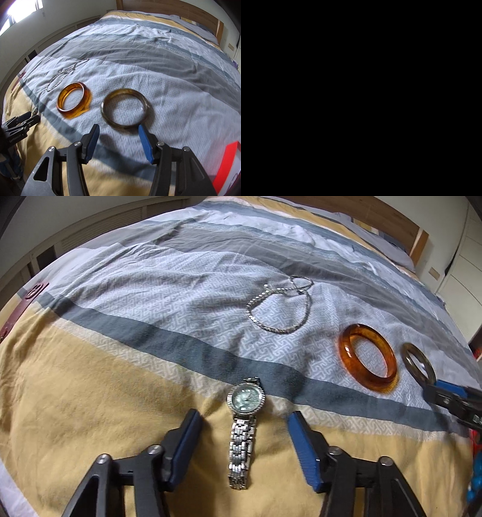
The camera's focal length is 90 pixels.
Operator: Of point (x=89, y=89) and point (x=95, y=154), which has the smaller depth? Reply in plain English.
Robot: The closer one is point (x=95, y=154).
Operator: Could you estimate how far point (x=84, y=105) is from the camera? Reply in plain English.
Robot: That's 157 mm.
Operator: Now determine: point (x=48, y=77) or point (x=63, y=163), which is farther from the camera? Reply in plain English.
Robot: Point (x=48, y=77) is the farther one.
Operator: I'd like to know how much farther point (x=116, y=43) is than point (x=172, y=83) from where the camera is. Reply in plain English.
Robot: It's 129 mm deeper.
